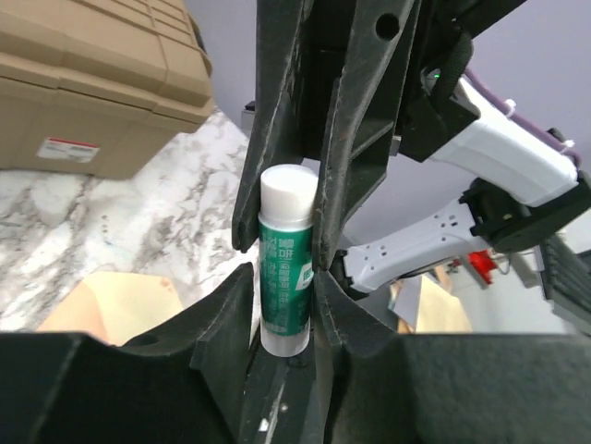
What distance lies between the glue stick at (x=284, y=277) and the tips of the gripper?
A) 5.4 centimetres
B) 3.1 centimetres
B
